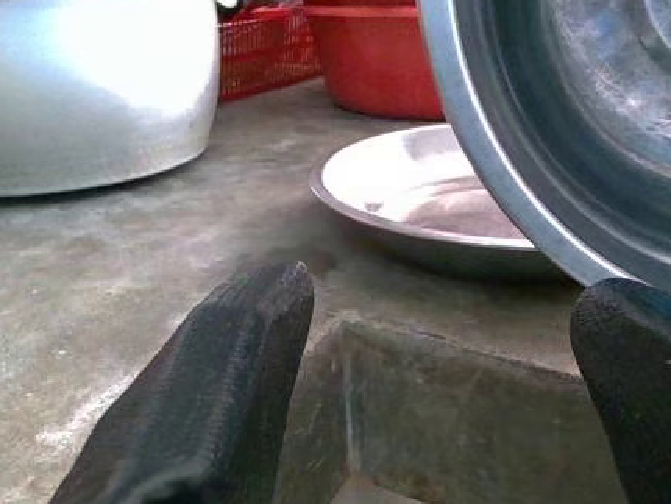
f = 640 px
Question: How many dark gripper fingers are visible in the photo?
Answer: Two dark gripper fingers are visible.

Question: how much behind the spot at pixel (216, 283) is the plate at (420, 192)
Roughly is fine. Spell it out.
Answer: Seven centimetres.

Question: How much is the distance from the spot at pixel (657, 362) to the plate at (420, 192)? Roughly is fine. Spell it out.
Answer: Twenty-seven centimetres.

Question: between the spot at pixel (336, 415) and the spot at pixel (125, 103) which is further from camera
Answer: The spot at pixel (125, 103).

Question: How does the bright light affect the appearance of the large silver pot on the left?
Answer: It produces a washed-out white glare on the side of the pot.

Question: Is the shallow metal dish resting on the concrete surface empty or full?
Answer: It appears empty.

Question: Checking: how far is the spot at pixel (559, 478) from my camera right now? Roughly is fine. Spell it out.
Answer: Twenty-one centimetres.

